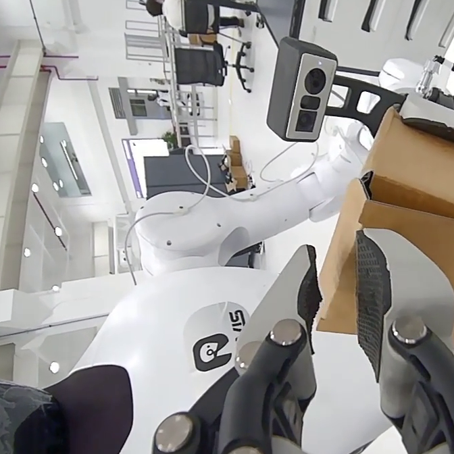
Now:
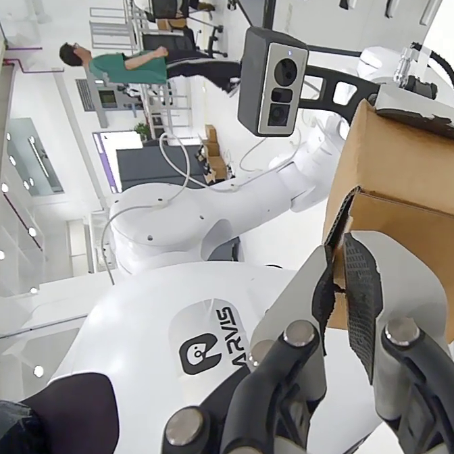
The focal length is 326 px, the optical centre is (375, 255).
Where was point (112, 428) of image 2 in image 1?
[126, 417]
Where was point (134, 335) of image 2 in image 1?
[153, 331]
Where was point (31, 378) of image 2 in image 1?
[46, 373]
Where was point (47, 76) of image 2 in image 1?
[82, 84]
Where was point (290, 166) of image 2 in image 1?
[310, 177]
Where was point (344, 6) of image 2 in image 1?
[366, 28]
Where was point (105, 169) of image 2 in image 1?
[132, 175]
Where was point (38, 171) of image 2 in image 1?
[67, 173]
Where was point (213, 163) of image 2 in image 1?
[235, 172]
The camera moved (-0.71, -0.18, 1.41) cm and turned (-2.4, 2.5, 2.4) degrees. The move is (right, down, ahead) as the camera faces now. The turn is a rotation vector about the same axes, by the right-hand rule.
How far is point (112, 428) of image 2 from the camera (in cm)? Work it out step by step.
In image 1: (126, 417)
Lens distortion: too large to triangulate
Depth ≈ 24.7 cm
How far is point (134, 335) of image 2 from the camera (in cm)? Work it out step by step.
In image 1: (153, 331)
Lens distortion: too large to triangulate
Depth ≈ 28.0 cm
